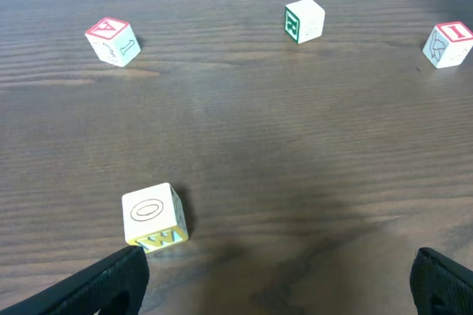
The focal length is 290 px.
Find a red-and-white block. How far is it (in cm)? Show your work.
Pixel: (110, 35)
Edges: (95, 53), (132, 31)
Apparent span = sqrt((132 - 95)^2 + (53 - 31)^2) = 43 px
Physical span: about 4.1 cm
Distance = focal length * physical span / apparent span = 290 * 4.1 / 43 = 27.7 cm
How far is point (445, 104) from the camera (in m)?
0.264
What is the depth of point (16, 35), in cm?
30.7
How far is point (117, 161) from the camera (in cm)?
22.4
